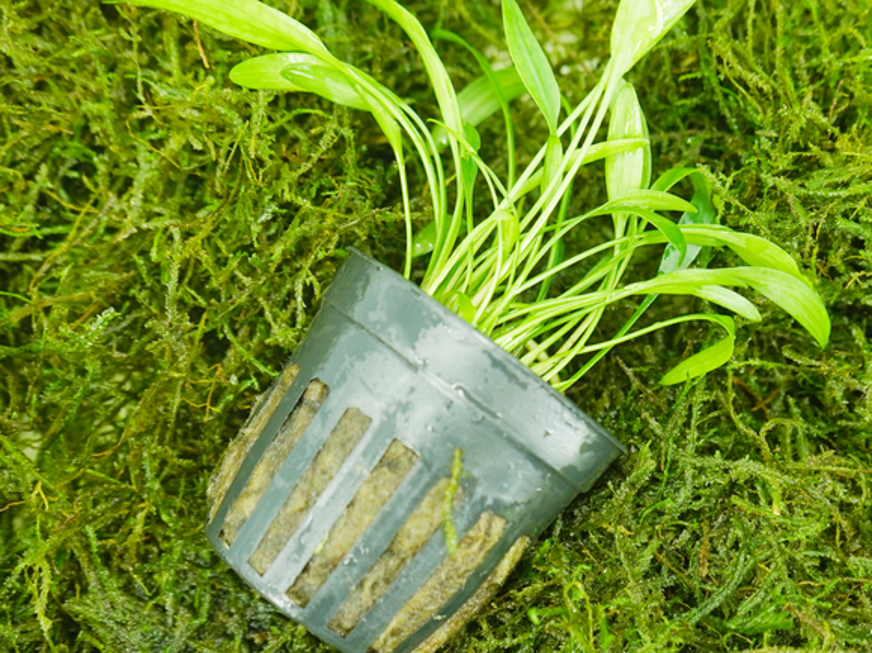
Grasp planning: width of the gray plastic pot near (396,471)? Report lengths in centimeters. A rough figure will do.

5 centimeters

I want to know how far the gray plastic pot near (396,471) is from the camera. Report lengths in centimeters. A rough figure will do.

15 centimeters

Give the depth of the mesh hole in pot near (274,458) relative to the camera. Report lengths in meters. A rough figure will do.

0.15 meters

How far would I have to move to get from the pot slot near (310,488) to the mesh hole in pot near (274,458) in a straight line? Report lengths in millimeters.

9 millimeters

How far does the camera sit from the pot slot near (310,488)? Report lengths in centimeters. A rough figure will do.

15 centimeters

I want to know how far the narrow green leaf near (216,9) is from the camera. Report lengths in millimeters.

150 millimeters

